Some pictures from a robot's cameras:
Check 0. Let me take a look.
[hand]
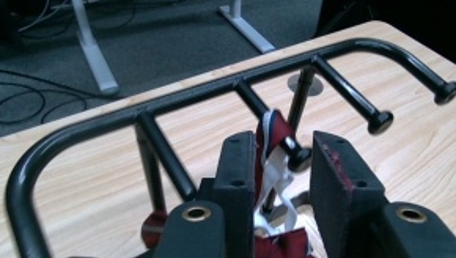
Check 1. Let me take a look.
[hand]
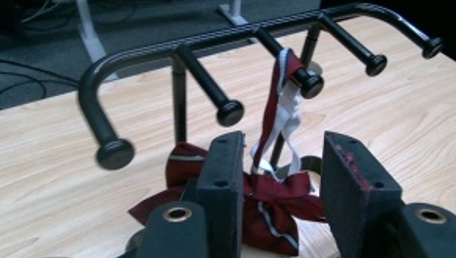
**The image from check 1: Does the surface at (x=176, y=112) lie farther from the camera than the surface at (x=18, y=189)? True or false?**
False

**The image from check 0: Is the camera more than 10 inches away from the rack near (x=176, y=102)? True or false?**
False

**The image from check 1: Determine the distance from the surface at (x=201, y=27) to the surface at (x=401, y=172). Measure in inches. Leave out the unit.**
61.9

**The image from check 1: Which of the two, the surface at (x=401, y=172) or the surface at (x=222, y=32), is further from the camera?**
surface at (x=401, y=172)

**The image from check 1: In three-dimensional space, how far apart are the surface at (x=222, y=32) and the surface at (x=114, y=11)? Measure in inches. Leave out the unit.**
73.0

